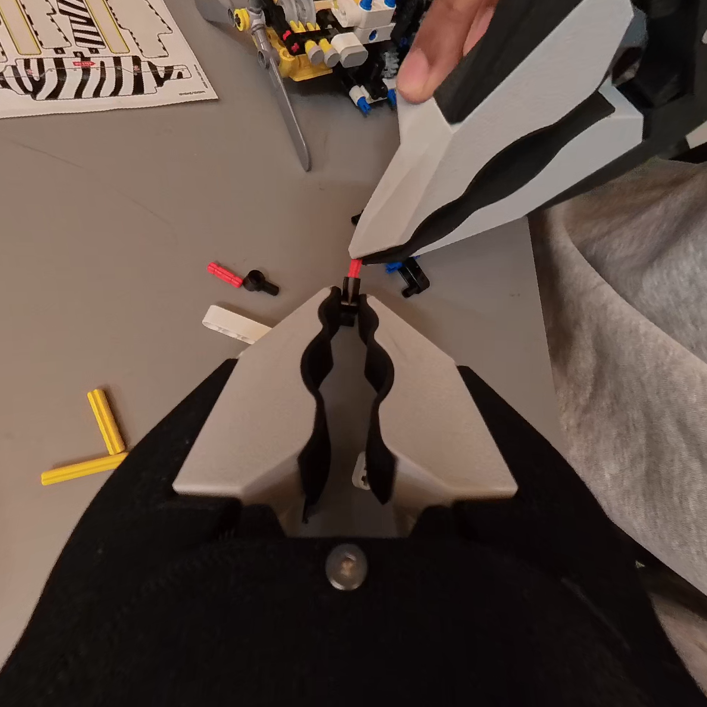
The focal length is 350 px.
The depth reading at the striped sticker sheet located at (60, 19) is 15.2 cm.
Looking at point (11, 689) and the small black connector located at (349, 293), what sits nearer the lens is point (11, 689).
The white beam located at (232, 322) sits 14.1 cm from the camera.
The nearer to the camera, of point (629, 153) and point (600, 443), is point (629, 153).
